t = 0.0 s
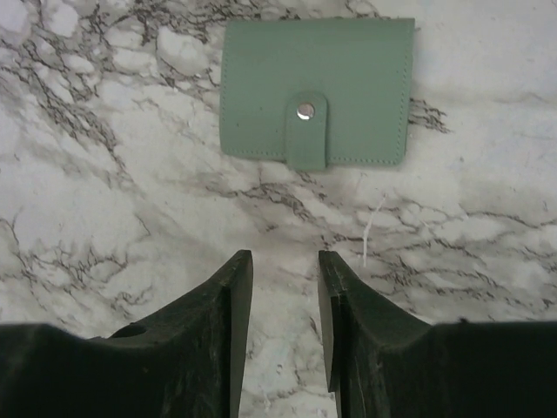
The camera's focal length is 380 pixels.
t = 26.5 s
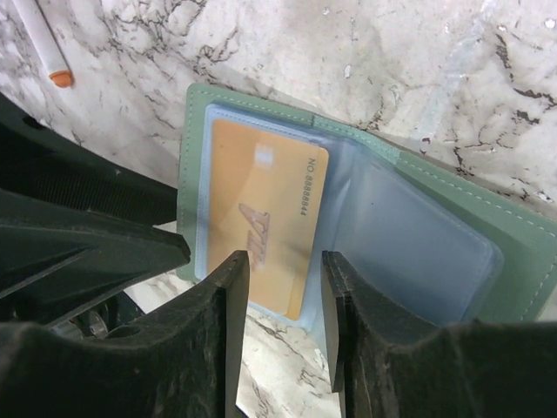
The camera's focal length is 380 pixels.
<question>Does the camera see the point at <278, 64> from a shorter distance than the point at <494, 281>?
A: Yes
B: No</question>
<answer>B</answer>
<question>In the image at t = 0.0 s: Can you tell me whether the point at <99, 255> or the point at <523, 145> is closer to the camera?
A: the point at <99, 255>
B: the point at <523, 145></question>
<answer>B</answer>
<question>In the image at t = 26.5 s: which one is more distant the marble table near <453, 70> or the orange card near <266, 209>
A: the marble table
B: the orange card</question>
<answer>B</answer>
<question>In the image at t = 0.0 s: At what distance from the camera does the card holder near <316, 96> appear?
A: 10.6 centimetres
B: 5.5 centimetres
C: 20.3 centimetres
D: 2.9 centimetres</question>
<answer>C</answer>
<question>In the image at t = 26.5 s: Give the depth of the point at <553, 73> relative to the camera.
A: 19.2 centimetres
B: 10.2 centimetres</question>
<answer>B</answer>
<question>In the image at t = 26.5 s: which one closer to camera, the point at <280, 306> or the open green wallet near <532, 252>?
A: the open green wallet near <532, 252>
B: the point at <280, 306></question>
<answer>A</answer>
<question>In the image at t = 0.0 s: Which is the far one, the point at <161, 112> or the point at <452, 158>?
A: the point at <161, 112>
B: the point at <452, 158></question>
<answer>A</answer>
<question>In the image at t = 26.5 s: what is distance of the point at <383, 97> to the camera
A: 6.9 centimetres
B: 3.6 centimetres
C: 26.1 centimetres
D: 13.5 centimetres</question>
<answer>D</answer>
